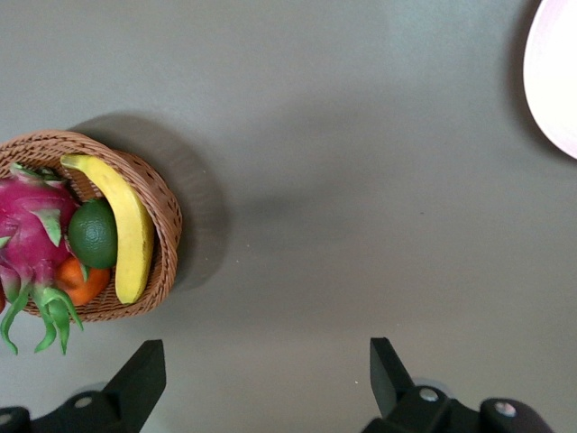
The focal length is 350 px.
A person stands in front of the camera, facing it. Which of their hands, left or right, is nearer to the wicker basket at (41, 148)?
right
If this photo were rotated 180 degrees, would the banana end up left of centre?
no
